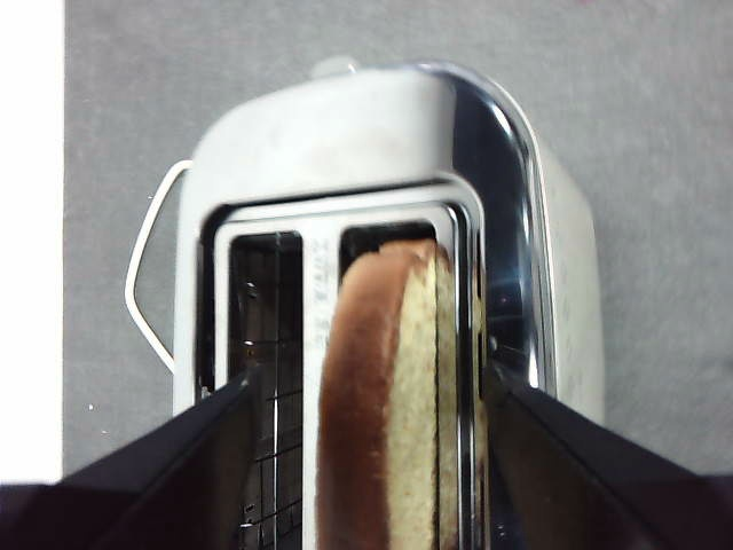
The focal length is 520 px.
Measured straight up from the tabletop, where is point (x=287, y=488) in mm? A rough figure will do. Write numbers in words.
one hundred forty-seven millimetres

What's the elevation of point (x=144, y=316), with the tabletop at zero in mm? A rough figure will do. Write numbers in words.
zero millimetres

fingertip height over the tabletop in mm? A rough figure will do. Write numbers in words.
two hundred thirty-one millimetres

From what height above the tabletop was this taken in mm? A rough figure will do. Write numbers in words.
three hundred forty millimetres

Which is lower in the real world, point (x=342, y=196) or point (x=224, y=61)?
point (x=224, y=61)

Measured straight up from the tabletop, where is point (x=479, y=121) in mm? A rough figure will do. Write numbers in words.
one hundred eighty-one millimetres

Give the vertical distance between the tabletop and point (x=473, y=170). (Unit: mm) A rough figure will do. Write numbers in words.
one hundred eighty-one millimetres

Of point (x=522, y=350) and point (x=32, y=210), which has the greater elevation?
point (x=522, y=350)

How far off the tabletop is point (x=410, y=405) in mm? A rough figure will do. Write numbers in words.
two hundred five millimetres

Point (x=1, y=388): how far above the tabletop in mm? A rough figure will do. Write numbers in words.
sixty-three millimetres

